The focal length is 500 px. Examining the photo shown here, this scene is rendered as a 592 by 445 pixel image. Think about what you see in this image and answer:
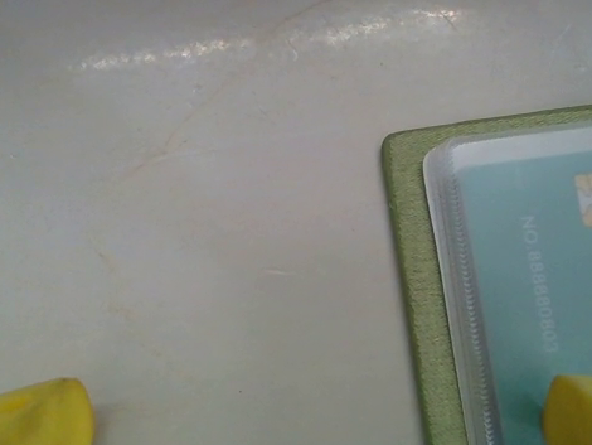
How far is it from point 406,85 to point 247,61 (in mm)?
37

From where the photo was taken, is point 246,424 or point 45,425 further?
point 246,424

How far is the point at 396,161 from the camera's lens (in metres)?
0.109

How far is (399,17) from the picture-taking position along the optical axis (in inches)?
4.53

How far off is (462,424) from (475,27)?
0.089 meters

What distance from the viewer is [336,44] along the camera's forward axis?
0.114m

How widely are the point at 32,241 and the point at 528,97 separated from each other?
0.115 metres

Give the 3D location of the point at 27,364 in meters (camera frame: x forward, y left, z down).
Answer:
(0.103, 0.056, 0.029)

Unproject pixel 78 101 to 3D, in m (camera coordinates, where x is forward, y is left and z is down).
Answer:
(0.111, 0.048, -0.027)

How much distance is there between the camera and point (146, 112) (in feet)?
0.363

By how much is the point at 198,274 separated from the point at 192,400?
0.026 m

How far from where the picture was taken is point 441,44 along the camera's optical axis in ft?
0.375

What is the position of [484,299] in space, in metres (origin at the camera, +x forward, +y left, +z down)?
(0.098, -0.038, 0.015)

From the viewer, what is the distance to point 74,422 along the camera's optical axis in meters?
0.091

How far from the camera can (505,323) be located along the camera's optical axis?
0.097m

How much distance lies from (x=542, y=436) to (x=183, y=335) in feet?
0.245

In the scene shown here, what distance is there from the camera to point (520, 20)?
4.55 inches

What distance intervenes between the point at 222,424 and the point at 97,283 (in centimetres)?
3.9

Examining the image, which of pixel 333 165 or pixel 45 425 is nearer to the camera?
pixel 45 425

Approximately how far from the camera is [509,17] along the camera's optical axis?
11.6cm

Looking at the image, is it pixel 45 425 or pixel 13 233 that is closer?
pixel 45 425
